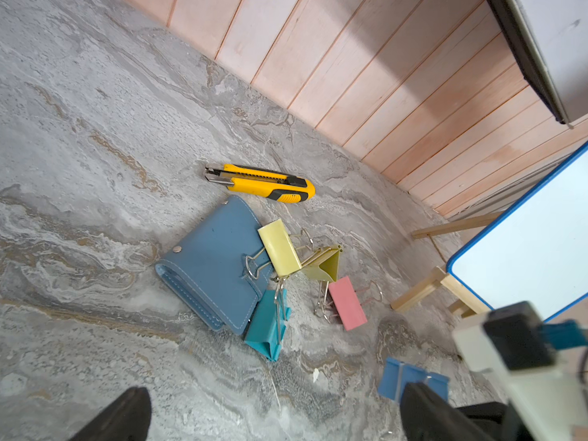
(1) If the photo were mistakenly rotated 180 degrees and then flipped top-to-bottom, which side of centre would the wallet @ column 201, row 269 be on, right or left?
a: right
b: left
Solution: a
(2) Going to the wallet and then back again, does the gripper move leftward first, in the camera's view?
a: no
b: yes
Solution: b
